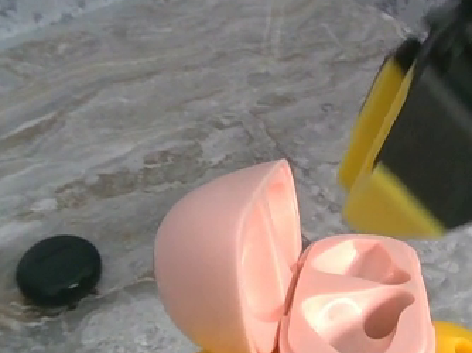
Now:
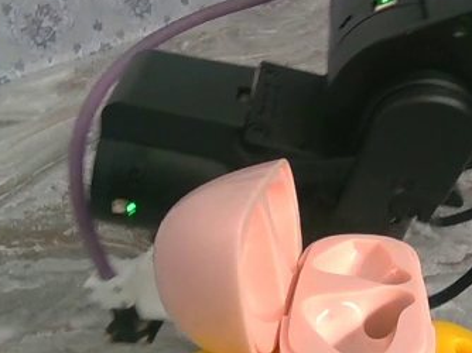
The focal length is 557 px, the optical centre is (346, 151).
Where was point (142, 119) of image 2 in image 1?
moved
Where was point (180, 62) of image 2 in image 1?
moved
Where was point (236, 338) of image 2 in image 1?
on the gripper
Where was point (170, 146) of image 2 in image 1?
moved
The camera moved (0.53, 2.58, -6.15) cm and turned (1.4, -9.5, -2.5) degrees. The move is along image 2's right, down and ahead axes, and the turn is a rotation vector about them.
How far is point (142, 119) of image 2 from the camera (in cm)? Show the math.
Match in image 1: it moved, so can't triangulate
Depth ≈ 19.0 cm
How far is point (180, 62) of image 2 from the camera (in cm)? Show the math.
Match in image 1: it moved, so can't triangulate
Depth ≈ 21.0 cm
